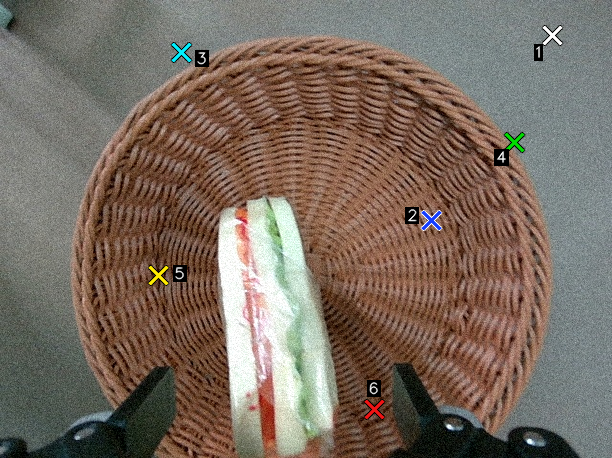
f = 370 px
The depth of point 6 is 267 mm.
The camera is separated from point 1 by 258 mm.
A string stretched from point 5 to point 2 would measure 202 mm.
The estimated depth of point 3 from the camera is 277 mm.
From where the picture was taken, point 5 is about 276 mm away.
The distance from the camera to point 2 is 258 mm.
